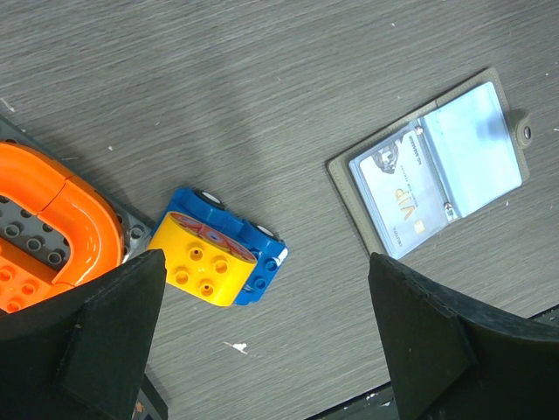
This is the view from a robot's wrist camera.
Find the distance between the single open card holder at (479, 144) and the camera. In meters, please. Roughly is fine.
0.31
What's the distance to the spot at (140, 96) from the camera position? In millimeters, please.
258
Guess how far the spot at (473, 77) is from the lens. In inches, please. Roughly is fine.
12
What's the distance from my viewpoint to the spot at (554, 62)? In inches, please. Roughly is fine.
13
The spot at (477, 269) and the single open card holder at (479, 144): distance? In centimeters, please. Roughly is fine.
12
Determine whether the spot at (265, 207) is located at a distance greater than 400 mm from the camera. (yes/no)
no
